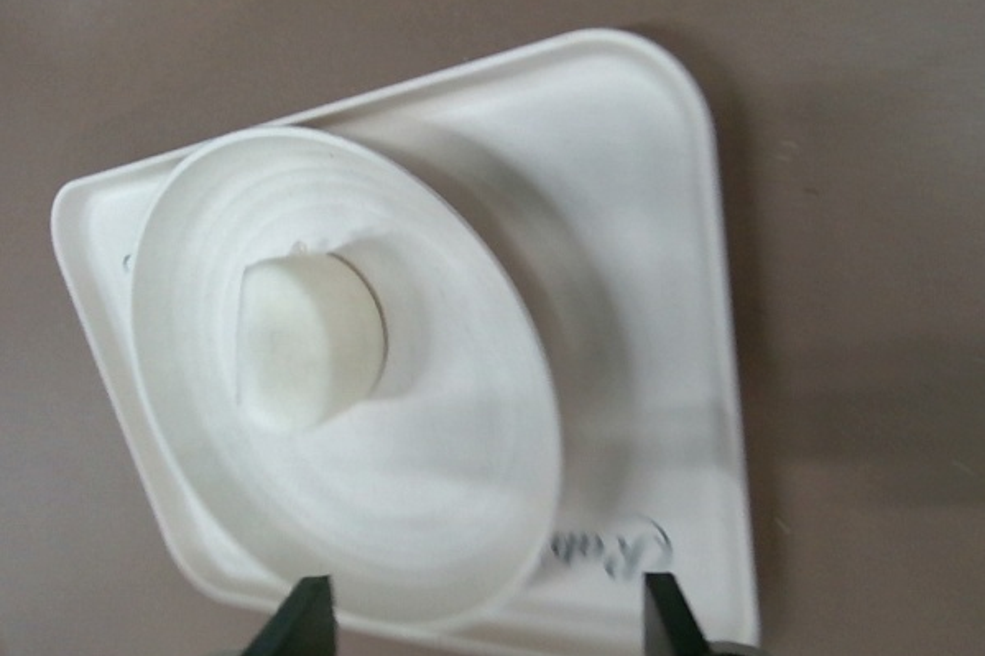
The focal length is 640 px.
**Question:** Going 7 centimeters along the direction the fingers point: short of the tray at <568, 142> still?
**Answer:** No

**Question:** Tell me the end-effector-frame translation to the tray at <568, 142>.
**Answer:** Right by 2.3 centimeters; up by 12.3 centimeters; forward by 4.7 centimeters

